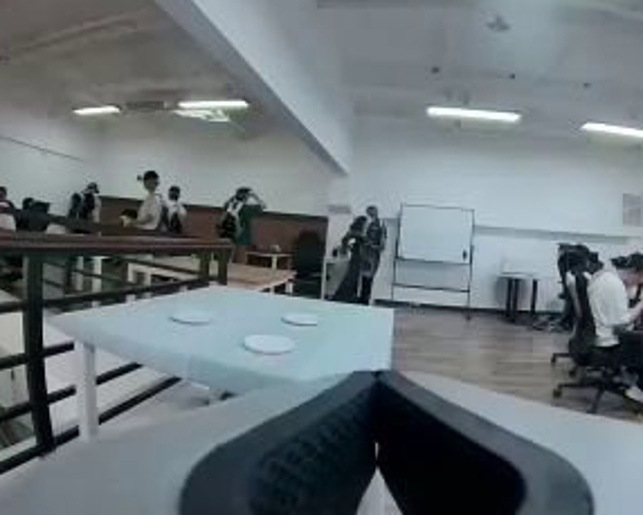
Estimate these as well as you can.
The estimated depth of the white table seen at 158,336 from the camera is 0.98 meters.
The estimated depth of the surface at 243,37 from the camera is 1.81 meters.
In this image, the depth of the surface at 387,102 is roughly 4.80 meters.
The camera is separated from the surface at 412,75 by 4.06 meters.
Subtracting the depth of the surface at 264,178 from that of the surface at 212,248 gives -3.94 meters.
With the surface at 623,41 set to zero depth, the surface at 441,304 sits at 3.00 meters.
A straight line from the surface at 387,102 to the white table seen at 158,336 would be 4.86 meters long.
